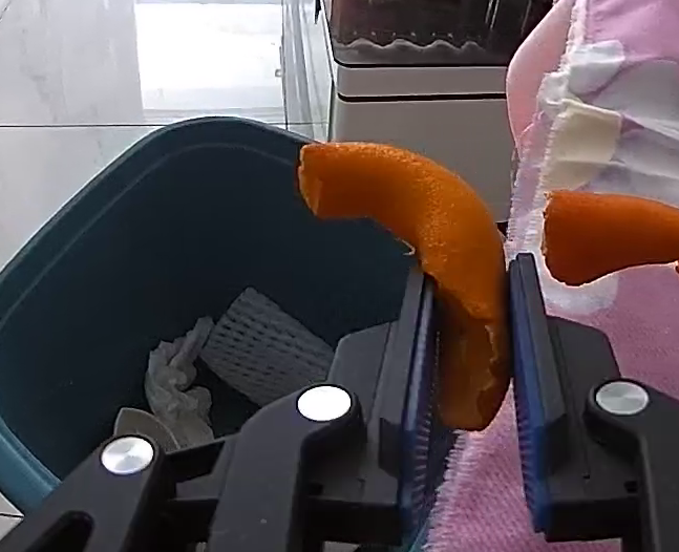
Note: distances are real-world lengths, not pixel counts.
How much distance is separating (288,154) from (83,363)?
0.138 metres

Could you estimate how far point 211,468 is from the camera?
0.082 metres

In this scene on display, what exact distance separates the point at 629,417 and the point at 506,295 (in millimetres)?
37

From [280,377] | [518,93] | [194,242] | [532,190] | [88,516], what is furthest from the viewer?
[518,93]

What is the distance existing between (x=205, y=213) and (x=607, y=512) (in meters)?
0.263

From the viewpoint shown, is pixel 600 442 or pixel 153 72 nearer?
pixel 600 442

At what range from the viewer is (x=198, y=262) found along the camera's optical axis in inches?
12.88

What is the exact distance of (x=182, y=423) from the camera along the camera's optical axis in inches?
13.63

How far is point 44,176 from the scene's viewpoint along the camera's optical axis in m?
1.135

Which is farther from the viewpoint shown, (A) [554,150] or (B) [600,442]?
(A) [554,150]

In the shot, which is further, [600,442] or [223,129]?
[223,129]

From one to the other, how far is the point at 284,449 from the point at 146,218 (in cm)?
22.8

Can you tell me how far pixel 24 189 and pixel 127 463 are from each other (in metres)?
1.194

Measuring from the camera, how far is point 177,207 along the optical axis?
0.973ft

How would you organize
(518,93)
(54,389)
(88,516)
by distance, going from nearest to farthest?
1. (88,516)
2. (54,389)
3. (518,93)

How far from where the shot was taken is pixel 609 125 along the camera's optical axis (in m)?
0.218

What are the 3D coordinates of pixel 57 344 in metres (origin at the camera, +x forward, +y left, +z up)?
(0.261, 0.122, -0.035)

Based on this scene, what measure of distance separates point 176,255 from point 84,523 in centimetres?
25.3

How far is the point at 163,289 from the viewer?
32.1cm

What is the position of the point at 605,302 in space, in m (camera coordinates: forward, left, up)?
(0.178, -0.076, -0.010)

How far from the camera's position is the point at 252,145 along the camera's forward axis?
288mm

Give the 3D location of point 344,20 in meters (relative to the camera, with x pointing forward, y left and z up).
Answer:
(0.822, -0.001, 0.340)

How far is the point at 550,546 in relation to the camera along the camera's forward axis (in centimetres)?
13.6
